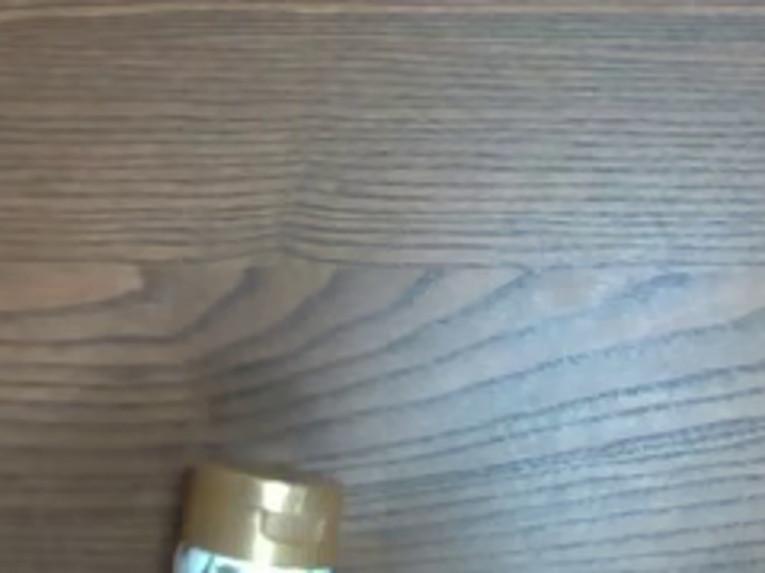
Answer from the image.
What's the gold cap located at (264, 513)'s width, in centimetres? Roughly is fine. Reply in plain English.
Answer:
The true width of the gold cap located at (264, 513) is 3 cm.
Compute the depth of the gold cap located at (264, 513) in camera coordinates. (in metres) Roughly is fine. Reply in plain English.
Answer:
Along the camera's viewing axis, the gold cap located at (264, 513) is 0.30 m out.
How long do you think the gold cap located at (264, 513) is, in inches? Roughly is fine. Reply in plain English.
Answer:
At its longest, the gold cap located at (264, 513) measures roughly 2 in.
